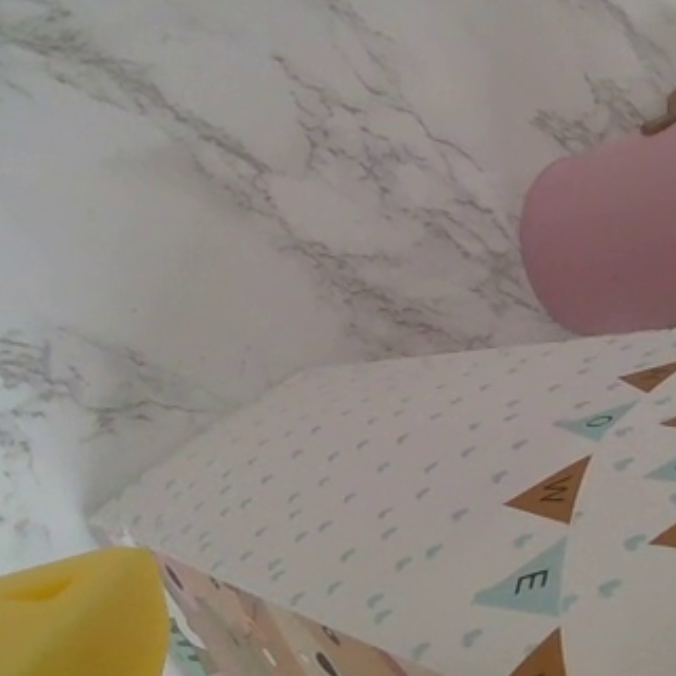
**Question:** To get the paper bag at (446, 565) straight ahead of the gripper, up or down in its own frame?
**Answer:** Shift down.

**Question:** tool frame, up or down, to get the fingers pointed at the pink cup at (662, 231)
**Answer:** It's down.

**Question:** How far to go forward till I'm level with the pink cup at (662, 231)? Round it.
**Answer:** Something like 28 centimetres.

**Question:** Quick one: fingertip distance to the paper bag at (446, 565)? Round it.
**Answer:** 6 centimetres, roughly.

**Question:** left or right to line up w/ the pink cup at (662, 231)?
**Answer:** I'd say right.

